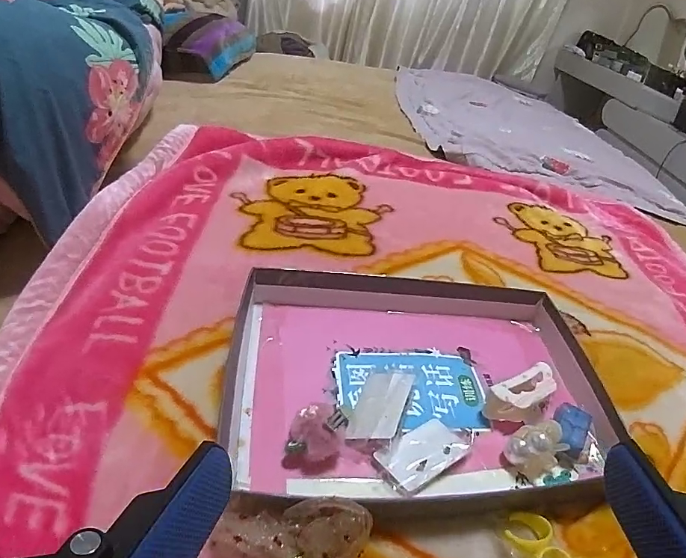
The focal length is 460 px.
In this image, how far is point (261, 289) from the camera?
1.405ft

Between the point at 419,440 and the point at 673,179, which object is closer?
the point at 419,440

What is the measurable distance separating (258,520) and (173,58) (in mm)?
1239

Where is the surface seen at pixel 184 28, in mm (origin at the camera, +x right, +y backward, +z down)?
(-481, -1140, -723)

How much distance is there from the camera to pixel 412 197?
673mm

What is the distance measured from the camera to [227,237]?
52.3cm

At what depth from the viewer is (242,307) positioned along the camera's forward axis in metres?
0.380

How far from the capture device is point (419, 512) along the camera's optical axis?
258 millimetres

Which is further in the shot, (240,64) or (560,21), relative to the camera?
(560,21)

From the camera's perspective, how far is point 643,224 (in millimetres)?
764

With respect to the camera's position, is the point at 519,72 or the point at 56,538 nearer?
the point at 56,538

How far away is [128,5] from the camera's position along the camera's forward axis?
32.76 inches

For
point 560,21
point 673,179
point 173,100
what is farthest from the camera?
point 560,21

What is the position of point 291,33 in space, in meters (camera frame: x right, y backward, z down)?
(-0.331, -2.309, -1.367)

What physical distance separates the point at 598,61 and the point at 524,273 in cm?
272.2

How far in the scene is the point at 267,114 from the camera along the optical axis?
0.957 metres

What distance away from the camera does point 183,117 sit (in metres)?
0.891

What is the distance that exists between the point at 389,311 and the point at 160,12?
1.020 metres

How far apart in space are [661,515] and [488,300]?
0.397 m

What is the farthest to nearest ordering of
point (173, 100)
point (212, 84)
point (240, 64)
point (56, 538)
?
point (240, 64) > point (212, 84) > point (173, 100) > point (56, 538)

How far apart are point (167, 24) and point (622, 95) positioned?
2206mm

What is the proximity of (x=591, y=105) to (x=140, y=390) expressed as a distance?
2916 mm

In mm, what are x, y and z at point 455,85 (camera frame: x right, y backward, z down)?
(380, -1523, -703)
